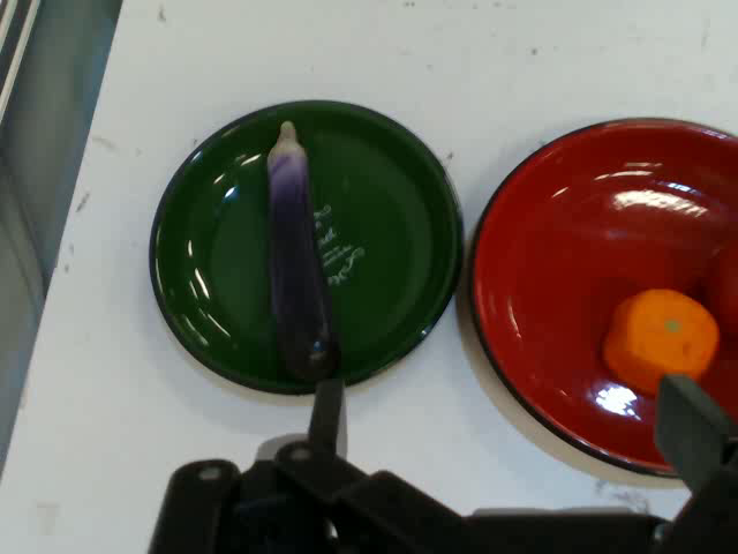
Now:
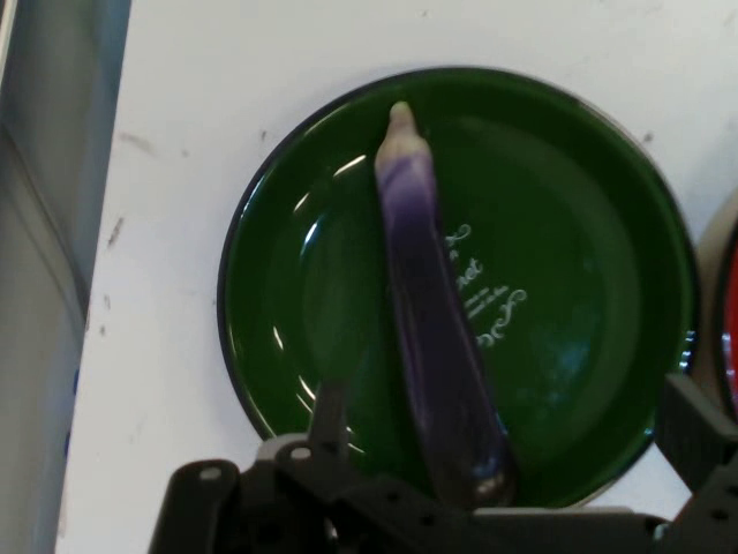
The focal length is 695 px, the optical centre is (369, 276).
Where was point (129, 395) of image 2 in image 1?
[81, 313]
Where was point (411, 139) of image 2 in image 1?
[292, 144]
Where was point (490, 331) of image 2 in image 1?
[338, 274]
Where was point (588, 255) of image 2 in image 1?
[405, 226]
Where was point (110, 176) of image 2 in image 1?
[82, 164]
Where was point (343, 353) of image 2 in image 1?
[236, 286]
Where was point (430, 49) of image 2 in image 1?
[314, 91]
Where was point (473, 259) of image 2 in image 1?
[331, 227]
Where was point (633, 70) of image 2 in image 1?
[445, 112]
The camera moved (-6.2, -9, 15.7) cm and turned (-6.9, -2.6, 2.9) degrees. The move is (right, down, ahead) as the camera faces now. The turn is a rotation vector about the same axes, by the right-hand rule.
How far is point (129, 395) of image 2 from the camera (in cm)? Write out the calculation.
In image 1: (81, 313)
Lens distortion: small
Without the rotation = (81, 313) rotated by (6.9, 2.6, -2.9) degrees = (117, 243)
Shift in y = 243 - 395 = -152 px
Pixels from centre = 243 - 276 = -33 px
Depth = (focal length * move down - pixels from centre * move ahead) / shift = (695 * (-9) - (-33) * 15.7) / (-152) = (-6255 - (-518.1)) / (-152) = -5736.9 / (-152) = 37.7 cm
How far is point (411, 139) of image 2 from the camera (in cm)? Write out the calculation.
In image 1: (292, 144)
Lens distortion: small
Without the rotation = (292, 144) rotated by (6.9, 2.6, -2.9) degrees = (313, 59)
Shift in x = 313 - 411 = -98 px
Pixels from centre = 313 - 369 = -56 px
Depth = (focal length * move right - pixels from centre * move ahead) / shift = (695 * (-6.2) - (-56) * 15.7) / (-98) = (-4309 - (-879.2)) / (-98) = -3429.8 / (-98) = 35.0 cm
